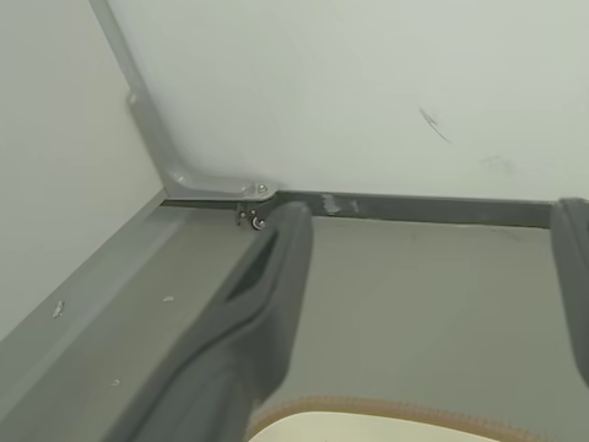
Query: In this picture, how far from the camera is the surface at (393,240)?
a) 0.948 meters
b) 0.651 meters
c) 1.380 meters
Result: a)
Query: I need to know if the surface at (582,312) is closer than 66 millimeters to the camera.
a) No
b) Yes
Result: a)
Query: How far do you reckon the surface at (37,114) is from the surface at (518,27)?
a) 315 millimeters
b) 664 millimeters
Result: b)
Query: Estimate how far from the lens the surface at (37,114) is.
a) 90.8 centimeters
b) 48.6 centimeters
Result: a)
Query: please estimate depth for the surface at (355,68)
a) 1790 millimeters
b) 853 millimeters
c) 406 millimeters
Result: b)
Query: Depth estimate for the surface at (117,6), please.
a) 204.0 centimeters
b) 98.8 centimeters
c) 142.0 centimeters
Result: b)
